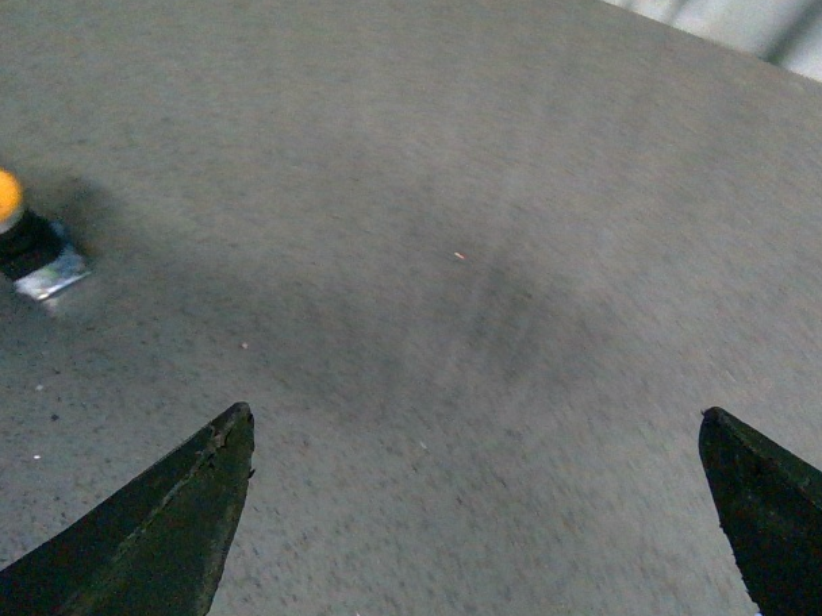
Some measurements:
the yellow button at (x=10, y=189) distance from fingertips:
26.9 centimeters
